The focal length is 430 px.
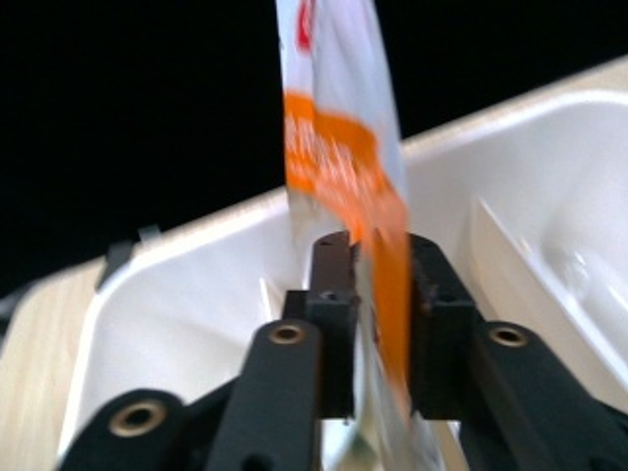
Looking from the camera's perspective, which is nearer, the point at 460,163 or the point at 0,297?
the point at 460,163

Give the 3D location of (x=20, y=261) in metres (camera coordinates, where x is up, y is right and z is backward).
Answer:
(-0.069, -0.759, -1.125)

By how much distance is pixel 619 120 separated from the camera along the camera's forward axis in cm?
16.7

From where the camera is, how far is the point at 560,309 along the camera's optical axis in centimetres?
15.1

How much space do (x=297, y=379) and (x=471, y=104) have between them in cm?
109.4

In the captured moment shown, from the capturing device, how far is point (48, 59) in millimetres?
775

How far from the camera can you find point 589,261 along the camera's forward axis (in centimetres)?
21.1

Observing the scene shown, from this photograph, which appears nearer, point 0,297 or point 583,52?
point 583,52

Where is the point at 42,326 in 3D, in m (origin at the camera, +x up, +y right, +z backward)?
(-0.067, -0.200, -0.319)

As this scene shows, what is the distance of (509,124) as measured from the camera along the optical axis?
17.6 cm

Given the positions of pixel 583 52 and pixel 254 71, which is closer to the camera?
pixel 254 71

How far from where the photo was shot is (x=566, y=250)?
0.721 feet

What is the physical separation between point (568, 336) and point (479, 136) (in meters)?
0.09

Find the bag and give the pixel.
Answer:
(346, 167)

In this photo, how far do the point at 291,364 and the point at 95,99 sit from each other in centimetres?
92.2

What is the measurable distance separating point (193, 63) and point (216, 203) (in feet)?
1.14

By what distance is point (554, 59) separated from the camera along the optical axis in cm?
96.5

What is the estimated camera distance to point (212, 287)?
199 millimetres
